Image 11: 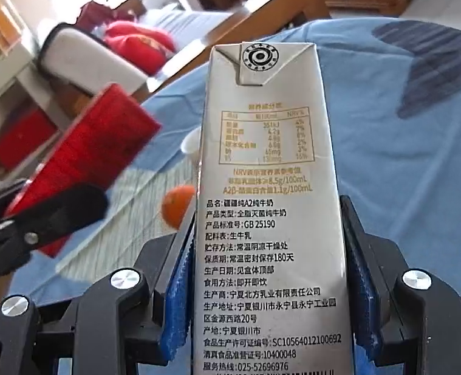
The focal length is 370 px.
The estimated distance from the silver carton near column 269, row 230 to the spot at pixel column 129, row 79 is 1032mm.
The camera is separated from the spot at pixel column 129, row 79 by 1031mm.
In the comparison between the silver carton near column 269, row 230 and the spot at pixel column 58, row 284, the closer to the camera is the silver carton near column 269, row 230.
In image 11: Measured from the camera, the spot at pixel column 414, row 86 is 283mm away.
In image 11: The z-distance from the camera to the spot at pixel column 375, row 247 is 95mm.
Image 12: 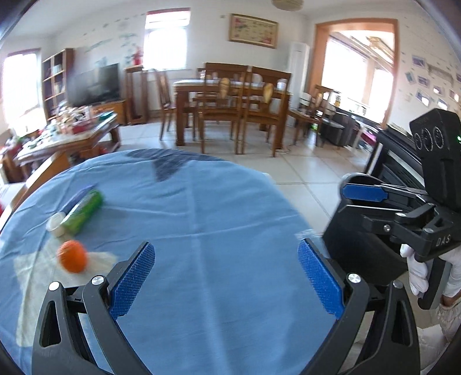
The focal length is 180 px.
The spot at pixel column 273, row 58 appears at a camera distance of 2993mm.
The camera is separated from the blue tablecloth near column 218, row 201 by 253mm.
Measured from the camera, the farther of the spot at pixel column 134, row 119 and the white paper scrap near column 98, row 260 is the spot at pixel column 134, row 119.
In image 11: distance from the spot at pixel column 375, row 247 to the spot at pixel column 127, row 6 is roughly 3124mm
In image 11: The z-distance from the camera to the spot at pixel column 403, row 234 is 218mm.
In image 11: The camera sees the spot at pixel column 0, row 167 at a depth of 1165mm.
